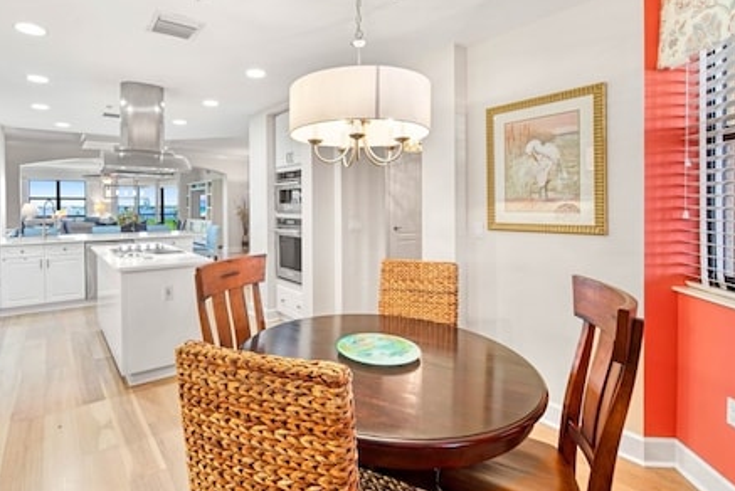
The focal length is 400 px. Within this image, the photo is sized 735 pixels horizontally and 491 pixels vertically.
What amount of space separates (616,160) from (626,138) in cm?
12

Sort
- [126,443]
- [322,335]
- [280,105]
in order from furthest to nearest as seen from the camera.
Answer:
[280,105], [126,443], [322,335]

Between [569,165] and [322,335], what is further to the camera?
[569,165]

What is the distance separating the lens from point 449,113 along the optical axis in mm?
2912

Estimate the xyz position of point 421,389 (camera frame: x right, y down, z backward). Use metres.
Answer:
(0.15, 0.45, -1.38)

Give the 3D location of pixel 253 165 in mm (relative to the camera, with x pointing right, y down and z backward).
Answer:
(-1446, -1005, -4794)

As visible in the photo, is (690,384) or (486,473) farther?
(690,384)

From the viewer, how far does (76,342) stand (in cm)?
373

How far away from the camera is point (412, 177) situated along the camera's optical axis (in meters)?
4.45

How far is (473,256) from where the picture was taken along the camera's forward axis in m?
3.03

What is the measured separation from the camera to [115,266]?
9.46 feet

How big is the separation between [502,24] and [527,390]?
220cm

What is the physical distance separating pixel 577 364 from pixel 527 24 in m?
2.05

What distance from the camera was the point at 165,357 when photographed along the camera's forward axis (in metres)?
3.08

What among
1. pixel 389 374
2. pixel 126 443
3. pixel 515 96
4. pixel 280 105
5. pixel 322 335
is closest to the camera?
pixel 389 374

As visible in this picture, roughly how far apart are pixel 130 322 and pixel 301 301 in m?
1.79

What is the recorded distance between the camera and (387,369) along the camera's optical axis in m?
1.52

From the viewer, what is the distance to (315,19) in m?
2.31

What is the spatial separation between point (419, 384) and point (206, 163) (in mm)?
9072

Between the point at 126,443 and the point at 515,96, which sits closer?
the point at 126,443

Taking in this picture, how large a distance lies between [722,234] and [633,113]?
70 cm

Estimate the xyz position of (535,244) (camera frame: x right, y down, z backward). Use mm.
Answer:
(1009, -28, -2718)

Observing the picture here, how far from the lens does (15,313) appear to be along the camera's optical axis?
4467 mm
